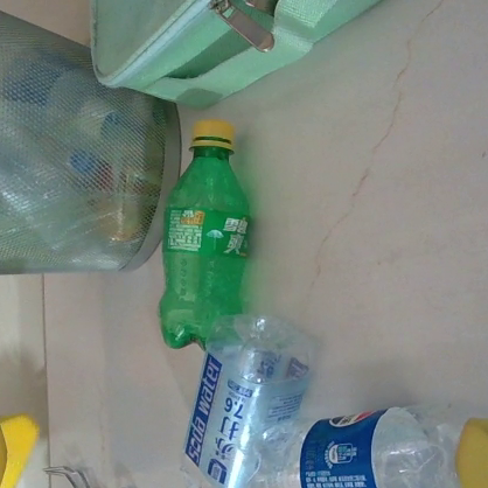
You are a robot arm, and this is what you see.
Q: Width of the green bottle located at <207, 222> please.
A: 5.7 centimeters.
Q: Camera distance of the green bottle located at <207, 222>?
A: 30.4 centimeters.
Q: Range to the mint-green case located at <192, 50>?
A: 28.9 centimeters.
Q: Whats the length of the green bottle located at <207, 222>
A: 15.4 centimeters.
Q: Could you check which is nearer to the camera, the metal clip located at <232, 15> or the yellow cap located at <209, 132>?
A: The metal clip.
